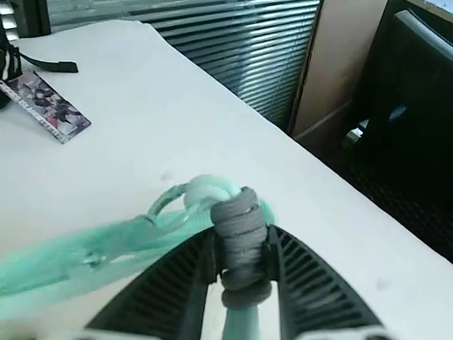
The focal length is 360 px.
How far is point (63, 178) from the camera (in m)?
0.414
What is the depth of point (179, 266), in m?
0.107
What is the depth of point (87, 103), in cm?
51.0
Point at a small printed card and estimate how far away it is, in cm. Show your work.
Position in the image: (28, 90)
Endpoints: (15, 78), (77, 133)
Apparent size = √((77 - 15)² + (133 - 78)²) = 83 px
Actual size ≈ 10.8 cm
Depth = focal length · actual size / apparent size = 360 · 10.8 / 83 = 46.8 cm
